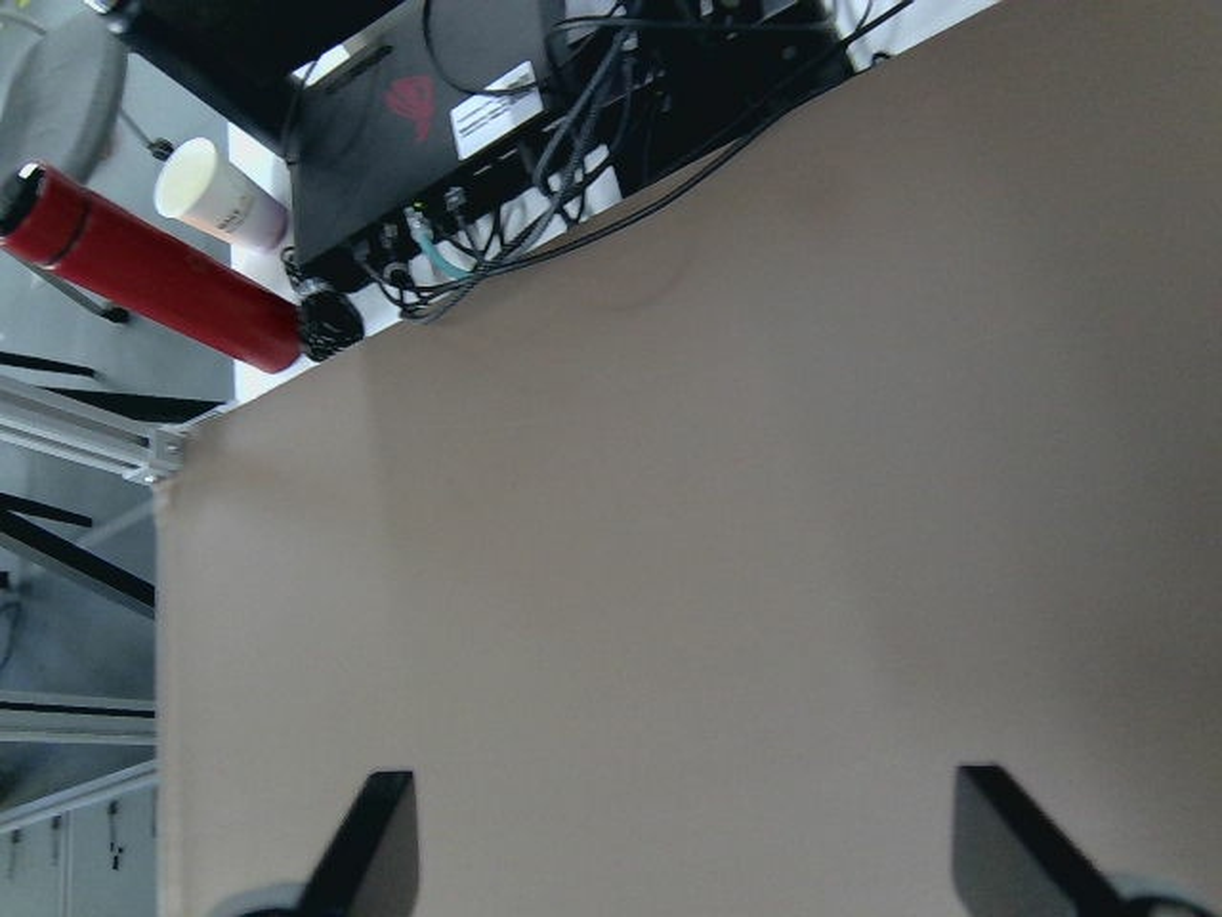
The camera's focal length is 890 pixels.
1. What's the span of the paper cup at pixel (205, 191) along its longest direction? (Unit: centimetres)
~11.8 cm
2. how wide would u say the paper cup at pixel (205, 191) is
(Unit: centimetres)
~6.1 cm
3. Looking at this photo, what's the depth of the paper cup at pixel (205, 191)? (Unit: centimetres)
~76.7 cm
